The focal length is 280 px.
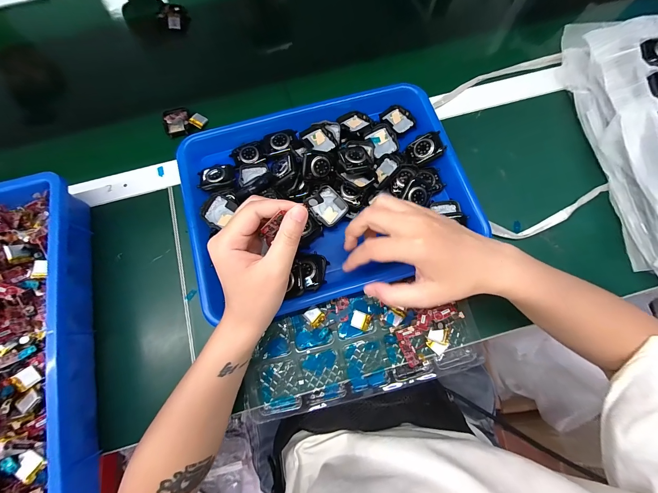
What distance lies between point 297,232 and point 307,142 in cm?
17.4

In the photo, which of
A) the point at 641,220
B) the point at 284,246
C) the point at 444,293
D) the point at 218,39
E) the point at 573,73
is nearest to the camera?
the point at 284,246

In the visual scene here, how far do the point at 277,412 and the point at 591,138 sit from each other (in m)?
0.522

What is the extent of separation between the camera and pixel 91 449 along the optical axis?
0.956 feet

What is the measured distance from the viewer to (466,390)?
46.7 cm

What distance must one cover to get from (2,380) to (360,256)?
37.6 centimetres

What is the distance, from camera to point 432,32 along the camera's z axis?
158.1cm

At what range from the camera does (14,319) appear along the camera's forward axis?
0.928 ft

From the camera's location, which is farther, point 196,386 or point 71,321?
point 71,321

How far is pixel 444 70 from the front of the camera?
93.7cm

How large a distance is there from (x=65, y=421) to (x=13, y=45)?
59.45 inches

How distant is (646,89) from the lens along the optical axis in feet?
1.065

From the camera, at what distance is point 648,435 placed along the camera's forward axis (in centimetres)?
20.6

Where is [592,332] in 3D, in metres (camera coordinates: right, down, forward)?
(0.244, 0.079, 0.262)

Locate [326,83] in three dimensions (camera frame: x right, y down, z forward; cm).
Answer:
(-0.8, -63.5, 110.1)

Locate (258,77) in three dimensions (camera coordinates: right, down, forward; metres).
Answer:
(-0.253, -0.606, 1.015)

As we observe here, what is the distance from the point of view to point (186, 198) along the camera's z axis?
0.328 meters

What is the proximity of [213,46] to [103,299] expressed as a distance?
90.4 cm

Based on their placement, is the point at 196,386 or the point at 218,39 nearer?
the point at 196,386

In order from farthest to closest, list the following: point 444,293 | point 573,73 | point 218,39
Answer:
point 218,39 > point 573,73 > point 444,293

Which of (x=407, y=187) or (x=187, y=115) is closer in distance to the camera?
(x=407, y=187)

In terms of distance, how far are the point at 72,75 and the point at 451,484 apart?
1877 millimetres

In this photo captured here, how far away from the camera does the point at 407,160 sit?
357 millimetres
